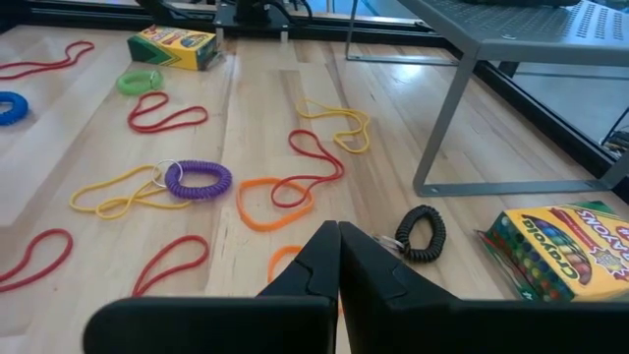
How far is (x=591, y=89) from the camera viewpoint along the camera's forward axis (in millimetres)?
2794

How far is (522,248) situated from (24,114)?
0.465m

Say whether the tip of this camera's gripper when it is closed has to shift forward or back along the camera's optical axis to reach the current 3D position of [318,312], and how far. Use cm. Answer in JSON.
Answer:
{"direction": "back", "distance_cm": 7.5}

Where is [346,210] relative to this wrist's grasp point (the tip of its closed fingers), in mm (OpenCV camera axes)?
(18, 7, 155)

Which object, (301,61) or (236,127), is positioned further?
(301,61)

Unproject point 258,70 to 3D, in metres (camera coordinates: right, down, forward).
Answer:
(-0.075, -0.155, 0.451)

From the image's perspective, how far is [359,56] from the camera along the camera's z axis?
524 millimetres

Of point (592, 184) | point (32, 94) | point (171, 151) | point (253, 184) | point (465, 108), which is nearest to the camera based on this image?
point (253, 184)

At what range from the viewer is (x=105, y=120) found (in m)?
0.326

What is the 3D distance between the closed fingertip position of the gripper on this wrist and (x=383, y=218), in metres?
0.160

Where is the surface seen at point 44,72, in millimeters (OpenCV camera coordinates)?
(-330, -133, 389)

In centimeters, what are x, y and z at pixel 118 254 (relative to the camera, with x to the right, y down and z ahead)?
(-13.1, 5.0, 21.4)

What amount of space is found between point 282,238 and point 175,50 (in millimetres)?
324

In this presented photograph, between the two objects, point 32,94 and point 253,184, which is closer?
point 253,184

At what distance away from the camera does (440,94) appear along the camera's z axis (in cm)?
45.2

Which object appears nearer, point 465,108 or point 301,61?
point 465,108

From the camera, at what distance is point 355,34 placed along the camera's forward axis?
572 millimetres

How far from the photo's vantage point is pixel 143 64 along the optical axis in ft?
1.415

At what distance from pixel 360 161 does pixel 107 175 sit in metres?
0.226

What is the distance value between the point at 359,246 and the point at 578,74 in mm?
4012

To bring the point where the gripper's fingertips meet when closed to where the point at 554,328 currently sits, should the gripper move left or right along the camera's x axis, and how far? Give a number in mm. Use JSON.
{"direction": "right", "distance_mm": 17}

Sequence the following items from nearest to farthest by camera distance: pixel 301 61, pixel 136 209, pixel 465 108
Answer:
pixel 136 209 < pixel 465 108 < pixel 301 61

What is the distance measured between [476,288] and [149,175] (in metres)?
0.270

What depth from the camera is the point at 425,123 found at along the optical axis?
0.385m

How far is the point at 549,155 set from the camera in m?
0.359

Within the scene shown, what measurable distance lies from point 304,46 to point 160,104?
27.7 centimetres

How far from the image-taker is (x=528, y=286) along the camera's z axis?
0.221 m
